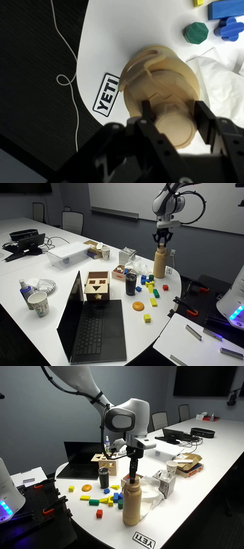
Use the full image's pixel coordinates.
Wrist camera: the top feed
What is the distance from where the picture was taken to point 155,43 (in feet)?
1.280

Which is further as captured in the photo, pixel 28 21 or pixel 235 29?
pixel 28 21

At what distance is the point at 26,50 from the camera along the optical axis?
4.395 ft

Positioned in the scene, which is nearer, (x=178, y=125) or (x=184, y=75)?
(x=178, y=125)

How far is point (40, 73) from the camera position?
1378 millimetres

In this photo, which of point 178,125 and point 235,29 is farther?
point 235,29

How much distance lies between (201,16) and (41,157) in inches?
65.68

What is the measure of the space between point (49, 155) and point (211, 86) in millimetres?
1571

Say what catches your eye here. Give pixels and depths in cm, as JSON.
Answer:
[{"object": "green block", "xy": [196, 33], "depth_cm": 33.4}, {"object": "YETI sticker", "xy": [106, 94], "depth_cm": 44.5}]

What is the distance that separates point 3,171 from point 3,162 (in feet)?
0.248

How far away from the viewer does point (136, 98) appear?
182 millimetres

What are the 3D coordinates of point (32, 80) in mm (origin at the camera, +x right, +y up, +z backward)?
(-640, 80, -1406)

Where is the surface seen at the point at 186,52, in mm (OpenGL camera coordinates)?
(136, 83, -384)

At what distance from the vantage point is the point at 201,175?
0.263ft

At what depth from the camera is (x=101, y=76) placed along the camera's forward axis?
43.3 cm

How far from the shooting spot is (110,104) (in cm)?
45.1

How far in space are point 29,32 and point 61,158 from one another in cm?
99.7

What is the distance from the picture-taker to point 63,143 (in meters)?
1.547
